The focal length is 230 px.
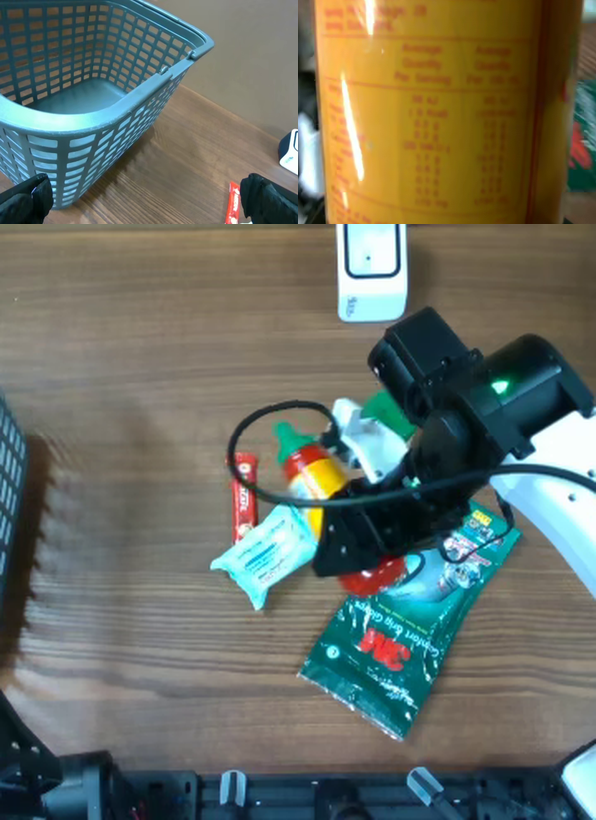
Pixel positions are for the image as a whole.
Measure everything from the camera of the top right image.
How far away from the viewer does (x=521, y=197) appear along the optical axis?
57 millimetres

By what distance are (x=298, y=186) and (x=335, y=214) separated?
0.52m

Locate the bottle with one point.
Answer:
(434, 116)

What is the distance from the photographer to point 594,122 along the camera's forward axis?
0.820 ft

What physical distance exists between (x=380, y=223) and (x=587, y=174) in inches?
11.25

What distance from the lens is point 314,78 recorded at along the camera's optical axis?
334 mm

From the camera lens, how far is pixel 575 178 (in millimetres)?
278

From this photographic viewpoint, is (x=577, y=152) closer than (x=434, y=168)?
No

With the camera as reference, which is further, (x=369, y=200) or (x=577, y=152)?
(x=577, y=152)

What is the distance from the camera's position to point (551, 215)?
0.06 m

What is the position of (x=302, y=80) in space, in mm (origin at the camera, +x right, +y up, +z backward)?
(-211, 46, -329)

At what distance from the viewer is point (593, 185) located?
0.880 ft

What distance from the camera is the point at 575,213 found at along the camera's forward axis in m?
0.31

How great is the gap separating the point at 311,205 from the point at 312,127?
230 millimetres

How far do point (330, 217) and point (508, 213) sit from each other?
49mm

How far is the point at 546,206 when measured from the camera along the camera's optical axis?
0.06 meters

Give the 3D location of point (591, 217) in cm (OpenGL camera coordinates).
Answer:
(19.5, -14.3, -30.2)
